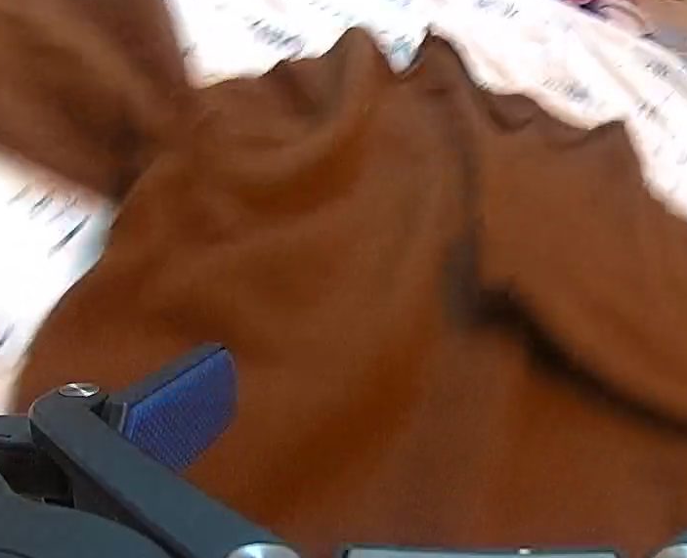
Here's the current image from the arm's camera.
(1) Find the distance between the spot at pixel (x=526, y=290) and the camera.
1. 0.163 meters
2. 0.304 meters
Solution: 2
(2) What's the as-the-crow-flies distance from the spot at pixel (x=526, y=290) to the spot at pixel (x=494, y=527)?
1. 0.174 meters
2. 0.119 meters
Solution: 2
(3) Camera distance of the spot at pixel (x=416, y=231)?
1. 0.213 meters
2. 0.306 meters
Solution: 2
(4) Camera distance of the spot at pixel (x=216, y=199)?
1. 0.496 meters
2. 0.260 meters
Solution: 2
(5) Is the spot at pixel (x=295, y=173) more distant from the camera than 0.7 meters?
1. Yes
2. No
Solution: 2
